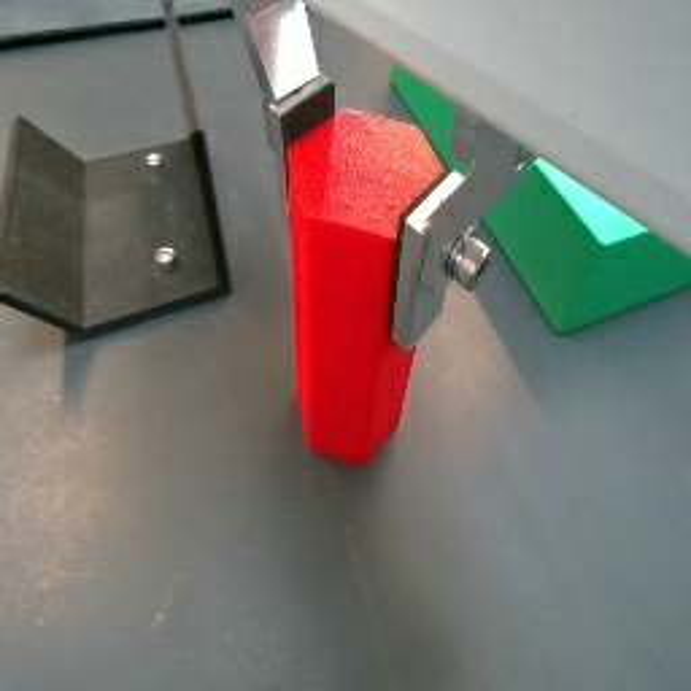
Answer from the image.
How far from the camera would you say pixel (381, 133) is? 14.4 cm
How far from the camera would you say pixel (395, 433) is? 19.9 cm
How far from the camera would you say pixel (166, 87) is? 34.9 cm
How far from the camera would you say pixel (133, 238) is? 24.9 cm
